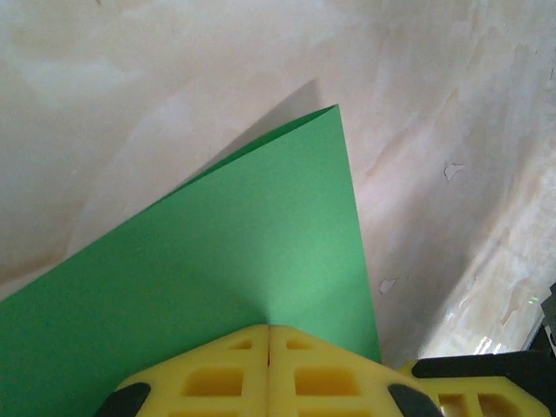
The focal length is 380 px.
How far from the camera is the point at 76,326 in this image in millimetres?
62

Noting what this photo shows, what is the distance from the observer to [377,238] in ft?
0.398

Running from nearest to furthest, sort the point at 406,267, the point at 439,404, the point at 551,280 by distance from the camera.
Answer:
the point at 439,404 < the point at 406,267 < the point at 551,280

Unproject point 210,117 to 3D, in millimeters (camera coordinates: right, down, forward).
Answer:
(-13, -17, 71)

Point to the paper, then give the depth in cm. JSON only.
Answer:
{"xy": [233, 251], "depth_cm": 8.0}

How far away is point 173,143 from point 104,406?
44mm

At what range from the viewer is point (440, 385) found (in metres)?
0.117

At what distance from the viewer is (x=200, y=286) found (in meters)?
0.077

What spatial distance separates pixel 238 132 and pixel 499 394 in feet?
0.341

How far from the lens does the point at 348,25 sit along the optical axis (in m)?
0.091

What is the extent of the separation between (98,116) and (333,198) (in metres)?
0.059

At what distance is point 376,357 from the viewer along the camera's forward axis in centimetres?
13.7

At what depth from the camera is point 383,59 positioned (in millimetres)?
103

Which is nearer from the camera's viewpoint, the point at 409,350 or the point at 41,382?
the point at 41,382

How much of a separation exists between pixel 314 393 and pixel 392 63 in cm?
8.7

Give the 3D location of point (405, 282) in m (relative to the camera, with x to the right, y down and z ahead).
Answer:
(0.047, 0.027, 0.142)

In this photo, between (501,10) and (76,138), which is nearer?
(76,138)

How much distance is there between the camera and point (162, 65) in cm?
6.3
